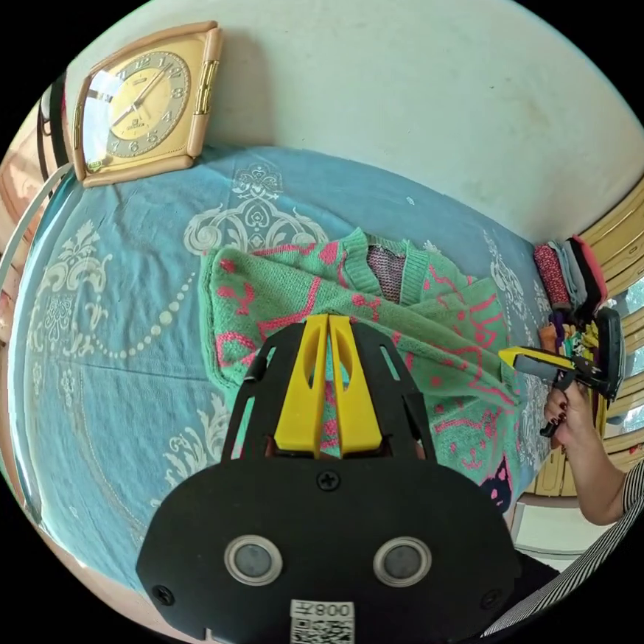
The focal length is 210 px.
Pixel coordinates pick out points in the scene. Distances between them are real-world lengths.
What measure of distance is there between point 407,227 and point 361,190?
0.476 feet

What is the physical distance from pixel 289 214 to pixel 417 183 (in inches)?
19.93

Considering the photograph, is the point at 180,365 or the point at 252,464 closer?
the point at 252,464

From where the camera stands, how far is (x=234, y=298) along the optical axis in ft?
0.800

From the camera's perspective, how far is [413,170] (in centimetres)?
54.0

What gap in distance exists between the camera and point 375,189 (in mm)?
467

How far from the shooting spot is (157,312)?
245mm

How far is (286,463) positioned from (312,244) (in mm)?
320

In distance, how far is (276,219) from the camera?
350 mm

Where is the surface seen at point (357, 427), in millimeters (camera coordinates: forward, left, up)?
(65, -12, -36)

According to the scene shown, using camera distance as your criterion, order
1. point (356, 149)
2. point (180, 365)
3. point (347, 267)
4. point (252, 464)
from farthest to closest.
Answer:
point (356, 149) > point (347, 267) > point (180, 365) > point (252, 464)

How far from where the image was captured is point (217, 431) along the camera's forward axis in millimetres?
221

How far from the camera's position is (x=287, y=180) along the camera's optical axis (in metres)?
0.393

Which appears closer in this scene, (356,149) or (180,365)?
(180,365)

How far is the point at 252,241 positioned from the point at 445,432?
1.518 feet

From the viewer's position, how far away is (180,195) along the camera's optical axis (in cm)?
31.2

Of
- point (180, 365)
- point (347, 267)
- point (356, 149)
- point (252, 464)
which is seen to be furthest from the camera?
point (356, 149)

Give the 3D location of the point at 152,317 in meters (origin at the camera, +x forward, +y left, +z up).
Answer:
(0.239, 0.245, 0.007)

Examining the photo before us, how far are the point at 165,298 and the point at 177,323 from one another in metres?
0.048

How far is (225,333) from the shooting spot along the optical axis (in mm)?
223

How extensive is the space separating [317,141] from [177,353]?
0.614m

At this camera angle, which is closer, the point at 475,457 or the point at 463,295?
the point at 475,457

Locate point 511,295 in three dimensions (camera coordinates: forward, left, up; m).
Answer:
(0.535, -0.664, 0.097)
